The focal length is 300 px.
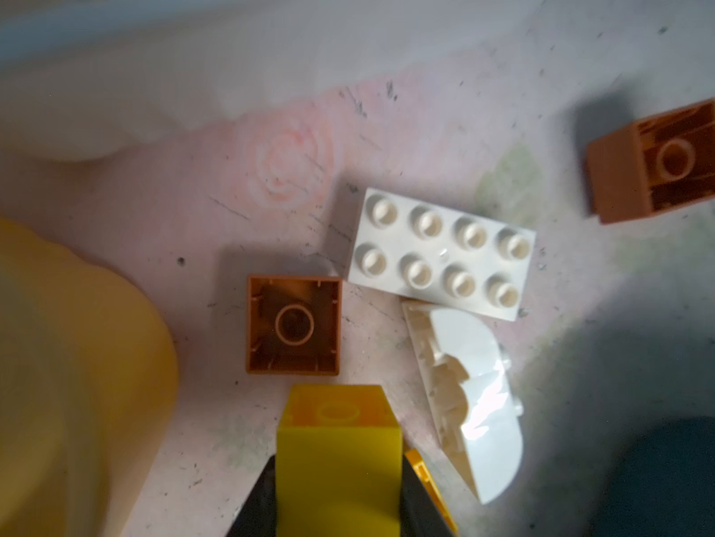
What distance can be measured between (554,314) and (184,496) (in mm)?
169

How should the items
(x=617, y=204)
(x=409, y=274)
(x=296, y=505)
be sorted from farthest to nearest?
(x=617, y=204), (x=409, y=274), (x=296, y=505)

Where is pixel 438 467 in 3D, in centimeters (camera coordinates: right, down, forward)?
(3.4, 8.0, 12.7)

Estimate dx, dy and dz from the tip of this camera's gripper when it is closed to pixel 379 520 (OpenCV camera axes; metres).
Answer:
(0.013, 0.000, -0.020)

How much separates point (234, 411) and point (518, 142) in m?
0.152

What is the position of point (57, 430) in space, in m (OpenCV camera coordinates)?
(-0.115, 0.058, 0.104)

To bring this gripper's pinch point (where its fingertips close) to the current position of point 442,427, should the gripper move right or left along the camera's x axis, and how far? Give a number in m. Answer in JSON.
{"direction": "right", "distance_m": 0.041}

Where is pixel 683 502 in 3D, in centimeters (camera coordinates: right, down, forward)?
(11.8, 7.9, 11.2)

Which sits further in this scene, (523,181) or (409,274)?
(523,181)

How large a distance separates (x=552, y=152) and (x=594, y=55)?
3.9cm

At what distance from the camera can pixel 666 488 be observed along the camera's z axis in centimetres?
11.9

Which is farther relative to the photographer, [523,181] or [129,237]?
[523,181]

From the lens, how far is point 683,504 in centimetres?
11.2

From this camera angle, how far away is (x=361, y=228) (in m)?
0.103

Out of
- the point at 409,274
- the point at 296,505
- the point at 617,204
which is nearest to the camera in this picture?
the point at 296,505

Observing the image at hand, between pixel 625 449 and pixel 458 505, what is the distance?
0.079 meters

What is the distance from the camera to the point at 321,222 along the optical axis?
11.9 cm

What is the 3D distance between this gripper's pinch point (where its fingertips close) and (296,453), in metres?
0.027

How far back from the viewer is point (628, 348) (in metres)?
0.138

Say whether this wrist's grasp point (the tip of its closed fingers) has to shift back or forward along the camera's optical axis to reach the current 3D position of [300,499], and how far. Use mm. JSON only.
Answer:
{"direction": "back", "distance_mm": 22}

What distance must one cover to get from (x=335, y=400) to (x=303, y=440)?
17 mm

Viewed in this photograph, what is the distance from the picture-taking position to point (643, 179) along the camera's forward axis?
0.373 feet

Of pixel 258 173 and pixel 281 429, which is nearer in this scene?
pixel 281 429

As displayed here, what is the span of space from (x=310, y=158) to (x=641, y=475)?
0.592 feet

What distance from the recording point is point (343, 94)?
120 mm

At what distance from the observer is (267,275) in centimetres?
10.3

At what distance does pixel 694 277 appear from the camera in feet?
0.463
